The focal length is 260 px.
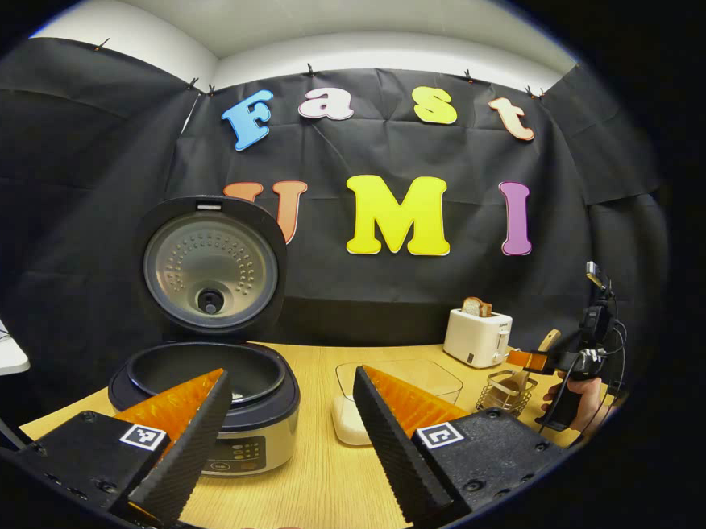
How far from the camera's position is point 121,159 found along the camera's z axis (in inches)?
21.66

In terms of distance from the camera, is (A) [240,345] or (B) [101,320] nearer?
(A) [240,345]

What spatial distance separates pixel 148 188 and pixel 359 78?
39.13 inches

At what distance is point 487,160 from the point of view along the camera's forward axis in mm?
740

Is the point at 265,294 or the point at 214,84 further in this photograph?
the point at 214,84

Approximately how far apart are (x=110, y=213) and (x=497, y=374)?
3.781 ft

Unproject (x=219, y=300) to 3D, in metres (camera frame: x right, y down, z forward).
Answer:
(-0.181, 0.058, 0.312)

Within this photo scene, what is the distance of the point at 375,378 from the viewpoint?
129 mm

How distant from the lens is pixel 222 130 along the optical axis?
0.834 m

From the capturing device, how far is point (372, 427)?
0.326 ft

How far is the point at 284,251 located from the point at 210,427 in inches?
10.15

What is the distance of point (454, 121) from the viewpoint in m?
0.757

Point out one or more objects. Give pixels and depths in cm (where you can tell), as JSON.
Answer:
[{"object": "clear container", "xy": [347, 420]}, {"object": "white toaster", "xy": [477, 338], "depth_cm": 58.8}, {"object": "rice cooker", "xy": [267, 428], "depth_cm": 16.3}, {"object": "wooden table", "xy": [314, 487]}]

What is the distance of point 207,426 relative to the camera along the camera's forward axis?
7.8cm

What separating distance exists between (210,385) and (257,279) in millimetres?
234

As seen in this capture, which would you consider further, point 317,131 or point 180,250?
point 317,131

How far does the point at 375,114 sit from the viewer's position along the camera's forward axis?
792mm

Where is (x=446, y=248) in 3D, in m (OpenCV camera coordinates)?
(0.292, -0.055, 0.758)
